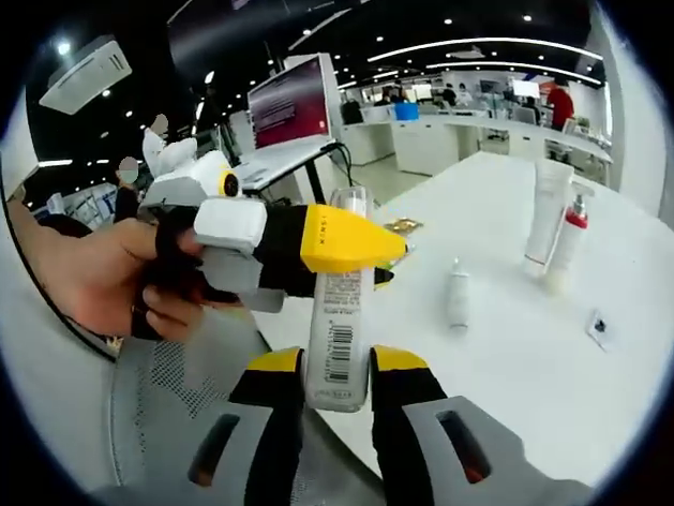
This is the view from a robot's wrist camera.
Which sits in front relative to the camera, the surface at (434, 169) or the white barcoded bottle at (340, 318)?
1: the white barcoded bottle at (340, 318)
2: the surface at (434, 169)
1
Which sits in front relative to the camera, the surface at (514, 225) or the surface at (460, 84)?
1: the surface at (460, 84)
2: the surface at (514, 225)
2
Which sits in front relative to the camera, the surface at (474, 399) or the surface at (353, 84)?
1: the surface at (474, 399)
2: the surface at (353, 84)
1
Which sits in front relative to the camera, the surface at (494, 307) or the surface at (498, 90)?
1: the surface at (498, 90)
2: the surface at (494, 307)
2
Between the surface at (474, 399) and the white barcoded bottle at (340, 318), how far is it? Roughly is fine.
0.2 m
